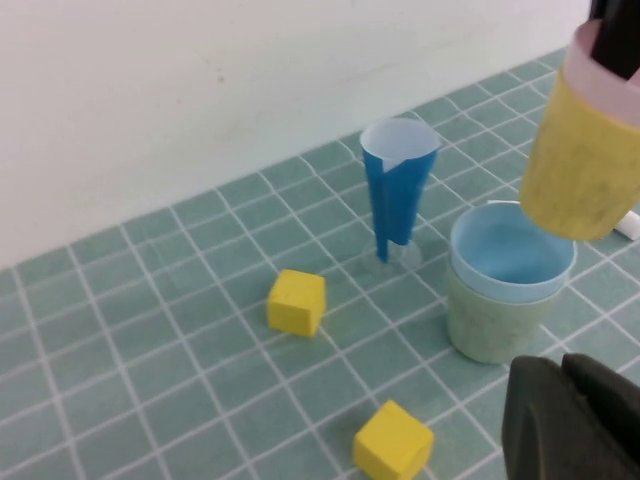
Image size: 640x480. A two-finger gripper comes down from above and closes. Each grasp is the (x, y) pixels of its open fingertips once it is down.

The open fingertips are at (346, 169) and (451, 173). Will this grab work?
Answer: Yes

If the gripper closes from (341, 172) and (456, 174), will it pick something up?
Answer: Yes

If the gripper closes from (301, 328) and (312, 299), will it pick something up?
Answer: No

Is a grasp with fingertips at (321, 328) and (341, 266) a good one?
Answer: No

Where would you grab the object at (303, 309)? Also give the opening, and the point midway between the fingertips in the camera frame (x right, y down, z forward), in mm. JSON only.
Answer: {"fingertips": [[265, 303], [333, 319]], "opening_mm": 60, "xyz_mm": [-18, 53, 495]}

